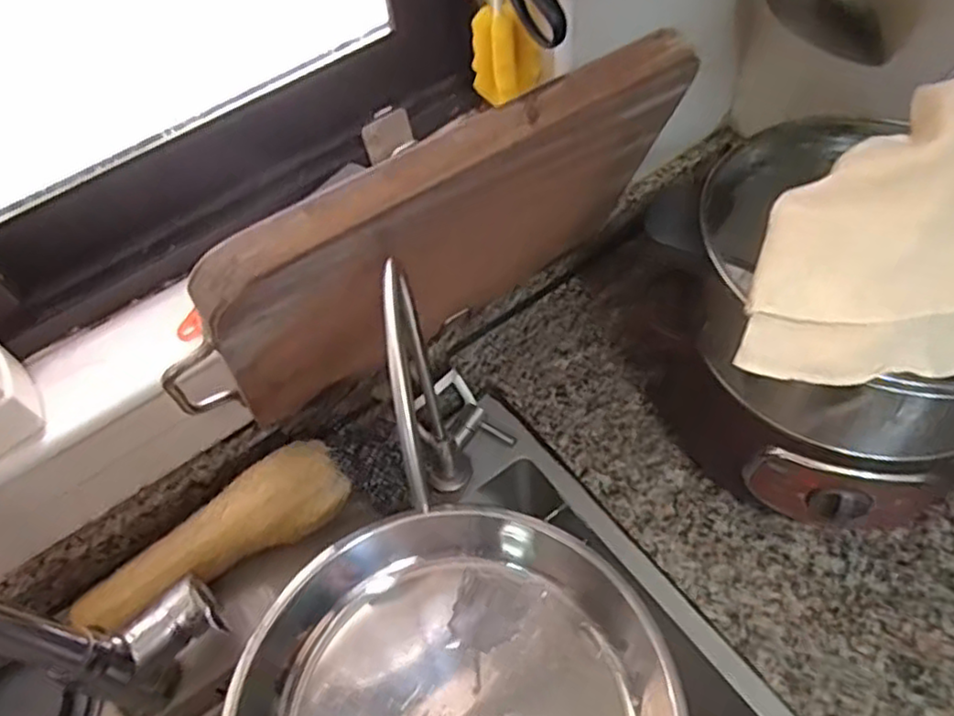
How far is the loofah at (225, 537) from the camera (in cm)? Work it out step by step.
Endpoints: (75, 628), (337, 465)
True size ≈ 24.2 cm
Apparent size = √((337 - 75)² + (628 - 465)²) = 309 px
Focal length ≈ 700 px
Distance = focal length · true size / apparent size = 700 · 24.2 / 309 = 54.8 cm
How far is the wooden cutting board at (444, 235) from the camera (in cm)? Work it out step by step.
Endpoints: (206, 338), (699, 64)
True size ≈ 41.2 cm
Apparent size = √((699 - 206)² + (338 - 64)²) = 564 px
Distance = focal length · true size / apparent size = 700 · 41.2 / 564 = 51.1 cm
